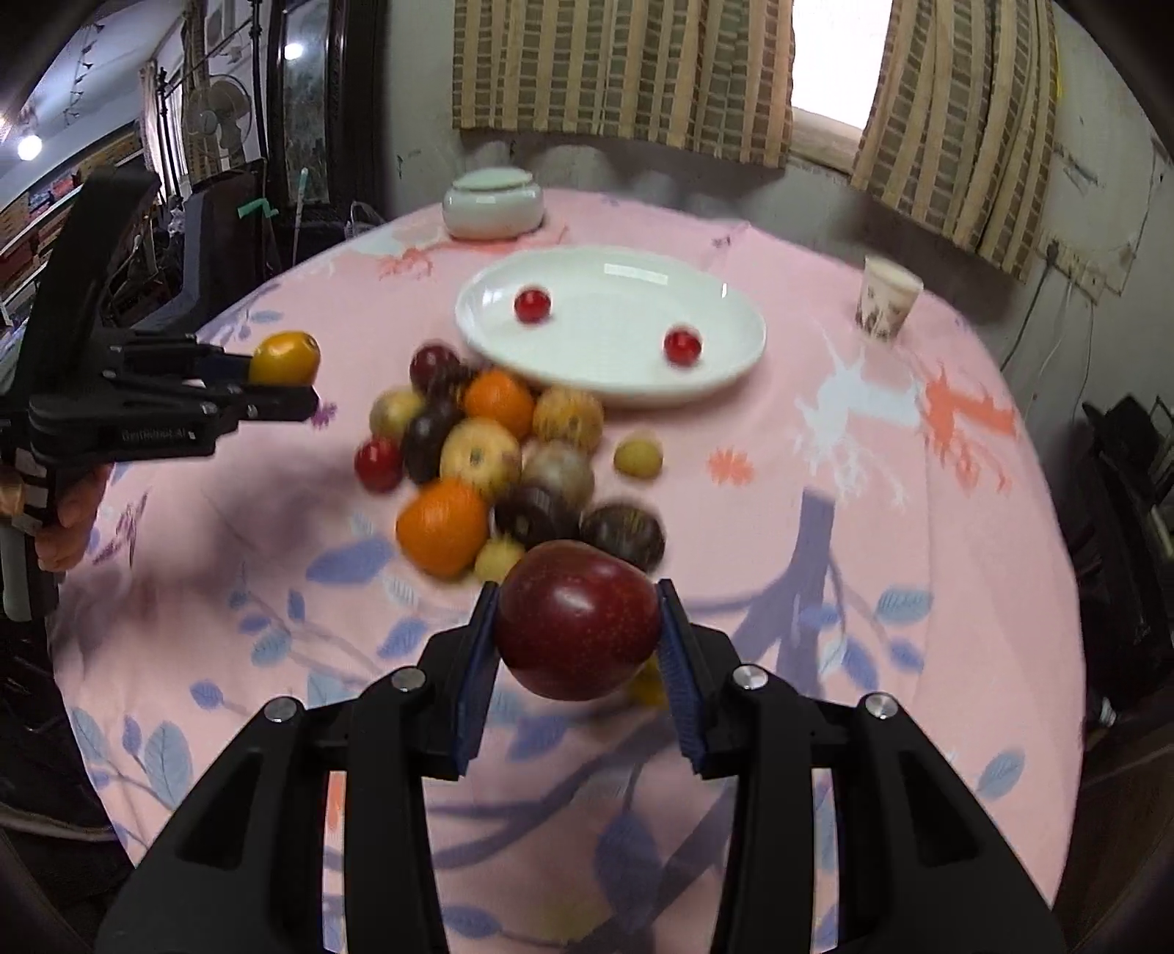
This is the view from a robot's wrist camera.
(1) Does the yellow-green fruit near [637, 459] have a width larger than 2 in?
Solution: No
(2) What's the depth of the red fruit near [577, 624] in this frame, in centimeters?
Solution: Approximately 8.9 cm.
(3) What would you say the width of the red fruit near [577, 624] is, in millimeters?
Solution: Around 37 mm, I'd say.
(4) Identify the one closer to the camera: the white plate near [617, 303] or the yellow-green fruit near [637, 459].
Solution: Should be the yellow-green fruit.
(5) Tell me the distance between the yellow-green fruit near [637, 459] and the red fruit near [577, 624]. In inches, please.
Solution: Estimated: 7.0 in.
